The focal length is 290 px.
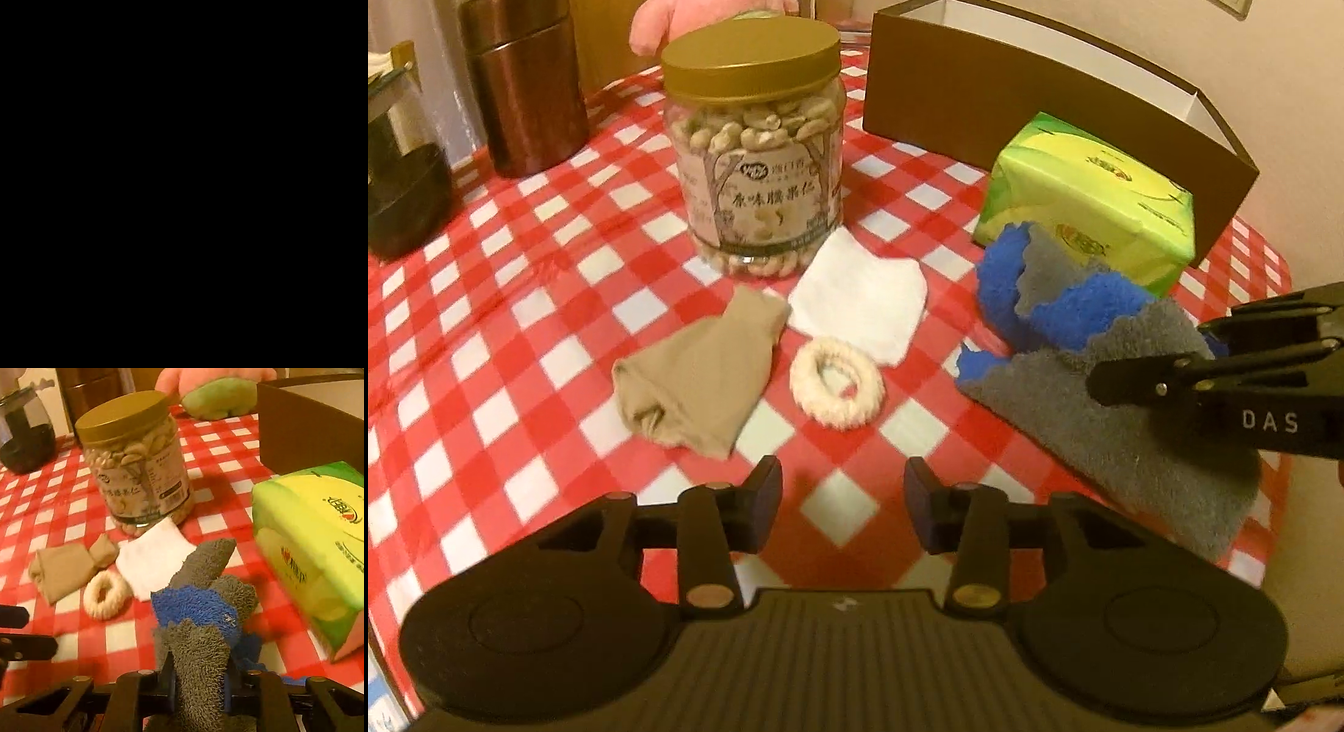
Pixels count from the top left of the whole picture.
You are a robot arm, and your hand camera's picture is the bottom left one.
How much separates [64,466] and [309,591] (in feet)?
1.553

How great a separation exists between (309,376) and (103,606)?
1.271ft

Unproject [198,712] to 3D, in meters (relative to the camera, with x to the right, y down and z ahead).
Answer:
(0.005, 0.058, 0.095)

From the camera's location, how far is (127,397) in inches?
11.16

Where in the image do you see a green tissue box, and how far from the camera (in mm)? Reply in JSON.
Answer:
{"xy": [345, 553], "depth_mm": 153}

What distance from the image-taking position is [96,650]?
9.17 inches

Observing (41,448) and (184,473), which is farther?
(41,448)

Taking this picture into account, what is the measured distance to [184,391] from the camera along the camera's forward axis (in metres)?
0.488

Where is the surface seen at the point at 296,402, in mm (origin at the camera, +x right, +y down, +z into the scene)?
(116, -159, 265)

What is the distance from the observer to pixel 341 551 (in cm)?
15.5

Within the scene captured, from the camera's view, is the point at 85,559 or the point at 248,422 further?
the point at 248,422

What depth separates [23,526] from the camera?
15.28 inches

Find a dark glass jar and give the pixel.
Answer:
(26,435)

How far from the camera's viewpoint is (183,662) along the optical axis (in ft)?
0.360

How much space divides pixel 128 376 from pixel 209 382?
0.215 metres

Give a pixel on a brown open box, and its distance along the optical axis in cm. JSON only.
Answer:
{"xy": [357, 454], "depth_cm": 22.6}

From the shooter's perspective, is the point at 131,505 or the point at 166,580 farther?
the point at 131,505

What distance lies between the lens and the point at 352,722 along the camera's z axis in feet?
0.175

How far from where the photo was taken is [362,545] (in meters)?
0.153

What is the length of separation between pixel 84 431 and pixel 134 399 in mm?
66

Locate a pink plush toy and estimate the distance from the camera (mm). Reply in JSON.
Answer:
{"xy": [211, 368], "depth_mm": 447}
